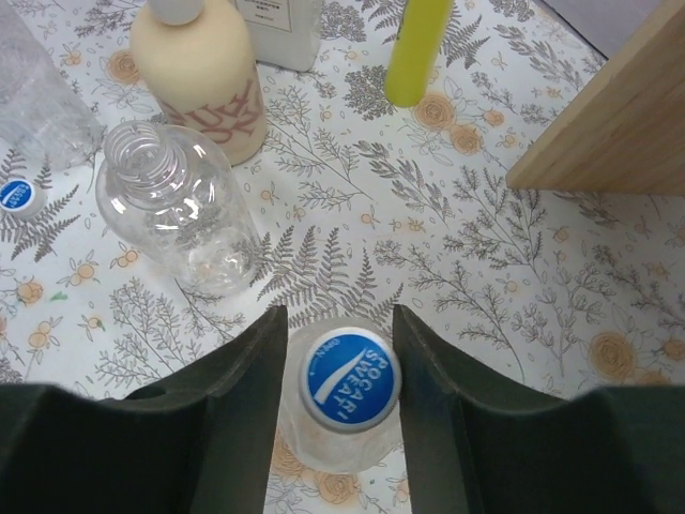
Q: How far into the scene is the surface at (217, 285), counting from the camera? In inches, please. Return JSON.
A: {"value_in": 11.9}
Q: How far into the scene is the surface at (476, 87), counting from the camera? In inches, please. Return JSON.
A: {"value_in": 15.9}
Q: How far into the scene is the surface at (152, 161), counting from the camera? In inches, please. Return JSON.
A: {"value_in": 7.3}
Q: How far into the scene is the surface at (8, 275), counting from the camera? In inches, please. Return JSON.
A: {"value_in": 13.0}
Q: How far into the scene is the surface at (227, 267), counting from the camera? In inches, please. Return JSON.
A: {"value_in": 11.0}
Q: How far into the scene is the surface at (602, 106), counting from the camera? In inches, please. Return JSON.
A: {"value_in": 10.3}
